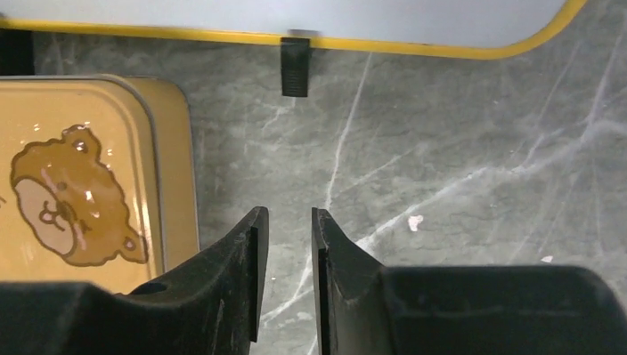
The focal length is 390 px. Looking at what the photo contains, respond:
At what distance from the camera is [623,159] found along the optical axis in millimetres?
203

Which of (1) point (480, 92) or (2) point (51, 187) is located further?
(1) point (480, 92)

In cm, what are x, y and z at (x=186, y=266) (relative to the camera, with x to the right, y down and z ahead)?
(-3.0, 2.1, 9.1)

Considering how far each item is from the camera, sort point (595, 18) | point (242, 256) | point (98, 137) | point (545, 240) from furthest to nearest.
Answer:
1. point (545, 240)
2. point (595, 18)
3. point (98, 137)
4. point (242, 256)

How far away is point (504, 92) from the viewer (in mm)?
199

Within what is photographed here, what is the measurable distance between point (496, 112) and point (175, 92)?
0.167 m

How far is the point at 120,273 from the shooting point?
16.3cm

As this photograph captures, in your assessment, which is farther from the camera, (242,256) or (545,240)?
(545,240)

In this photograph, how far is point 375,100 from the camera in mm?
203

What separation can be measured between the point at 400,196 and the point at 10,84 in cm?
18.4

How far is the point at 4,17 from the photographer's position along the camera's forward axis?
0.575 ft

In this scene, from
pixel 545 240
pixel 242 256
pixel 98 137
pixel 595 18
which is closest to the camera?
pixel 242 256

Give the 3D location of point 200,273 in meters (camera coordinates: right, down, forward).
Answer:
(-0.025, 0.021, 0.085)

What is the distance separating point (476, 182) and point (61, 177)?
198mm

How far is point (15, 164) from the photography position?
0.493ft

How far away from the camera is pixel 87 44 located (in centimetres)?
20.4

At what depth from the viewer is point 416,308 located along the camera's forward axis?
3.4 cm

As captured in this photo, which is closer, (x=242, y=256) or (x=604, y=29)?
(x=242, y=256)

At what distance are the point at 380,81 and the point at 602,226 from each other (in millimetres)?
144

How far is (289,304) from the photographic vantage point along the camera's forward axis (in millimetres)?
233

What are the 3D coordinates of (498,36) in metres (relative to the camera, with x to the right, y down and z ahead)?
(0.078, -0.060, 0.163)

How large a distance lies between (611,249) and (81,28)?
29.7cm

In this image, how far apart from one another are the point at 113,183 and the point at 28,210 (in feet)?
0.137
